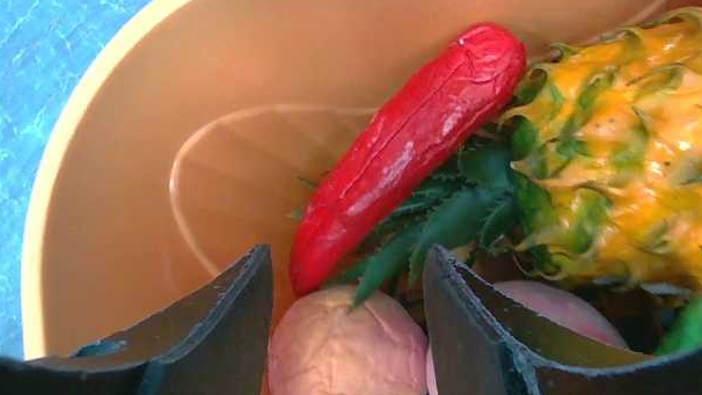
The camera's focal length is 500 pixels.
- Tap the red chilli on its side nearest the pineapple. Does it scoot left or right as the camera sees it?
- Left
- Is the strip of image to the left of the pineapple wider than the strip to its right?
- Yes
- Which of the red chilli or the pineapple would a wiper moving downward from the image's top border reach sooner?
- The red chilli
